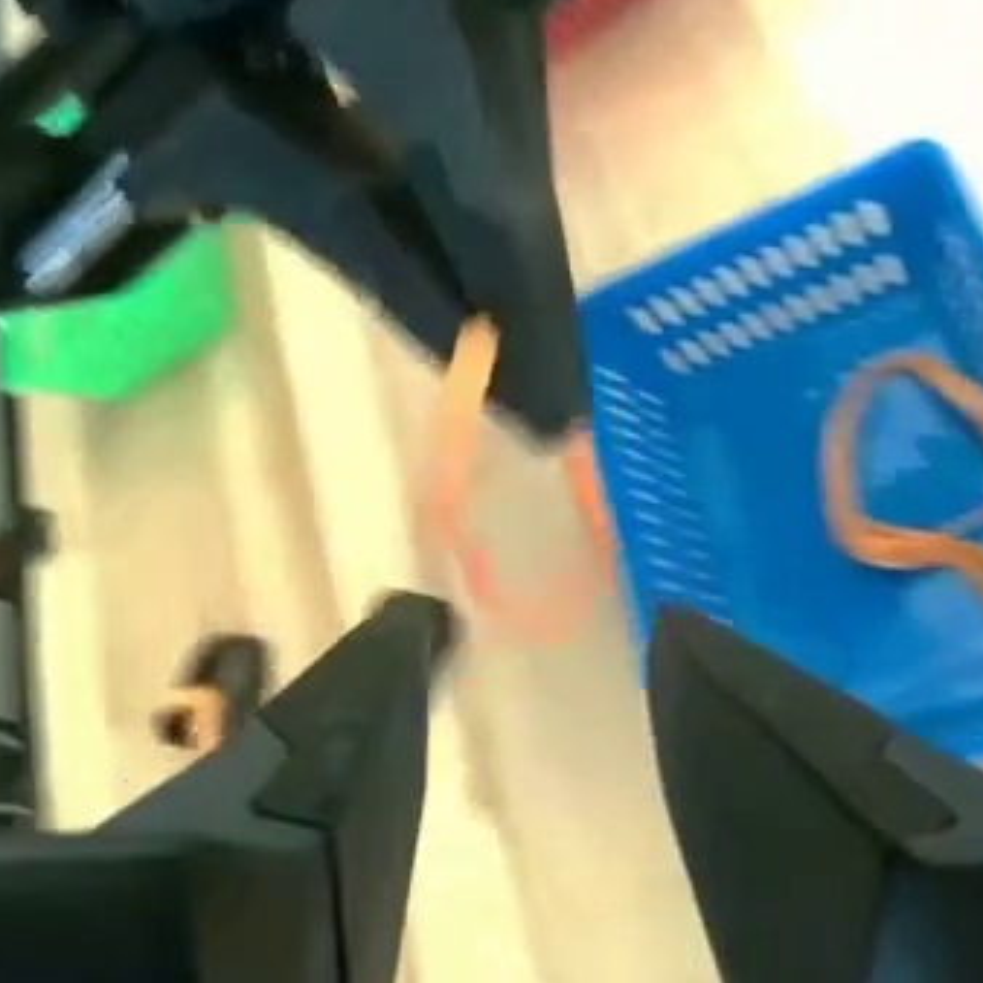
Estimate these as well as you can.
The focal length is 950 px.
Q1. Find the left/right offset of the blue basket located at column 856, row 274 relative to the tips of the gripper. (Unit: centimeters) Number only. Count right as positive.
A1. 10.9

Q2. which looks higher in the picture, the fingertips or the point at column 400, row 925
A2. the fingertips

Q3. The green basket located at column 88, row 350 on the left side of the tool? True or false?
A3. true

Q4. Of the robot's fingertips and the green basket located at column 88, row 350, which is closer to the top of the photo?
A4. the green basket located at column 88, row 350

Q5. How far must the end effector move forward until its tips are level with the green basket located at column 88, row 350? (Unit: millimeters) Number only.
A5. 333

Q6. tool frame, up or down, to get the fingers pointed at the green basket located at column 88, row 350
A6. down

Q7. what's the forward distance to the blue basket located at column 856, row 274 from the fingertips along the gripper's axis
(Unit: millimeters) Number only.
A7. 189

